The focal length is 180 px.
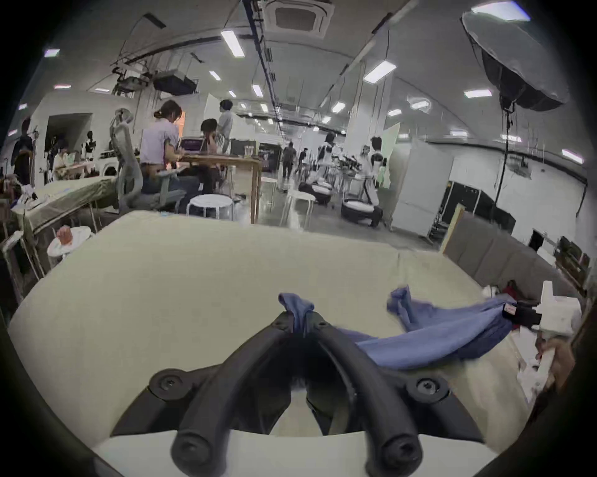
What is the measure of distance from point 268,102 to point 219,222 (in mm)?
7107

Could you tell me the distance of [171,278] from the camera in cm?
37.2

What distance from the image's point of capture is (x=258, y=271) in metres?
0.49

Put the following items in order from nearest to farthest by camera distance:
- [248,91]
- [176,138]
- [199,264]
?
[199,264], [176,138], [248,91]

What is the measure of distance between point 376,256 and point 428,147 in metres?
2.96

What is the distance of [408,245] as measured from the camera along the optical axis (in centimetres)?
251.6

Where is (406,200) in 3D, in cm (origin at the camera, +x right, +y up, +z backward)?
(190.2, 68.1, -271.9)

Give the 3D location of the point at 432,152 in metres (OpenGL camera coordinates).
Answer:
(2.351, 1.517, -2.282)

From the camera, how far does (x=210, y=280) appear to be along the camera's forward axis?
408mm

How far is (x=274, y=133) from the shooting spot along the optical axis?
607.7cm

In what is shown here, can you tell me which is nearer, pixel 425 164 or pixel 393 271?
pixel 393 271

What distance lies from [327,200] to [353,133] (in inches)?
120.41

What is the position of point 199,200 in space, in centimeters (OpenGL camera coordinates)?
(-69.1, 26.7, -108.6)

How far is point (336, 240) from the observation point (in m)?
0.82

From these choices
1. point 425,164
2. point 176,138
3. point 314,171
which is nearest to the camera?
point 176,138

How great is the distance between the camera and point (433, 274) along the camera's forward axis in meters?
0.69

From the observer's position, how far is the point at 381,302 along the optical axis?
45.9cm

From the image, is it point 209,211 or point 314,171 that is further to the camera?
point 314,171

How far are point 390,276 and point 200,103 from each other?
6.95 meters

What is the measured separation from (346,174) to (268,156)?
420.5 centimetres

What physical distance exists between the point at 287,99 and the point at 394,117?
4.13 metres

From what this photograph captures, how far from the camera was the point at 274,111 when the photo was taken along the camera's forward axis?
5.70 metres

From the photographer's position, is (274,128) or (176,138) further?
(274,128)
